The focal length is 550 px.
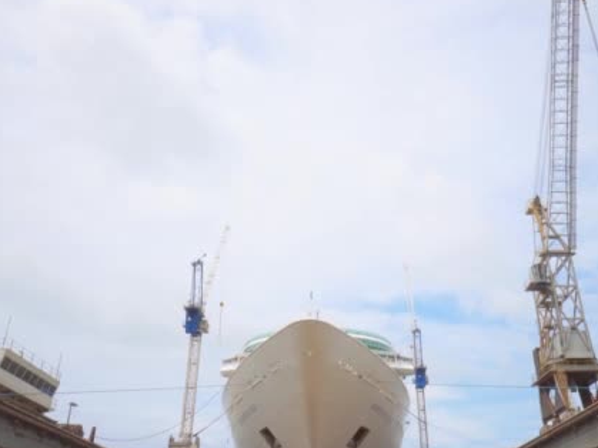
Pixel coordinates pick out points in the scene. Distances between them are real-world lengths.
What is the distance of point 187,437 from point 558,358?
133 feet

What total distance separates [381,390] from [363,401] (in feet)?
5.19

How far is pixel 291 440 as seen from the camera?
1004 inches

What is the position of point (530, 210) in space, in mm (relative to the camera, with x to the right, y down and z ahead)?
(21906, -1246, 50760)

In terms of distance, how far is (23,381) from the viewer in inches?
1613

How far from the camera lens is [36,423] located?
21.8 meters

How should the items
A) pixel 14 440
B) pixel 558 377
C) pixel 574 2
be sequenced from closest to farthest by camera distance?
1. pixel 14 440
2. pixel 558 377
3. pixel 574 2

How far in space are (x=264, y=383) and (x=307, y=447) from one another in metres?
3.52

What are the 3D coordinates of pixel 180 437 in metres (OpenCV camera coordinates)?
(-13.19, 23.96, 62.49)

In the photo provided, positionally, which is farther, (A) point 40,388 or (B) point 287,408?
(A) point 40,388

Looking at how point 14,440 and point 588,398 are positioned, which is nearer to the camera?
point 14,440

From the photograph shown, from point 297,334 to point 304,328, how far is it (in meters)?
0.41

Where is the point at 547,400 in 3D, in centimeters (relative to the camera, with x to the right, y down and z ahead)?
(2057, 1463, 4425)

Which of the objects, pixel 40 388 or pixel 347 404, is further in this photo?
pixel 40 388

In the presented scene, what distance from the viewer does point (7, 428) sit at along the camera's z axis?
20504 millimetres

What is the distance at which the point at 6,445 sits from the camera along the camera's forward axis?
20263mm

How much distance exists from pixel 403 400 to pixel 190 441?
3814cm

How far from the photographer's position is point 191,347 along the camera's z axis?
229 ft

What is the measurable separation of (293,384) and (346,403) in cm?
269

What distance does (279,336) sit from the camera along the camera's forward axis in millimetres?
25468

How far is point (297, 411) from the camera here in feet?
82.0

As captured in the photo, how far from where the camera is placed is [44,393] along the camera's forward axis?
140 ft

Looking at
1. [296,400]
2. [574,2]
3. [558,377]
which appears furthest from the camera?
[574,2]
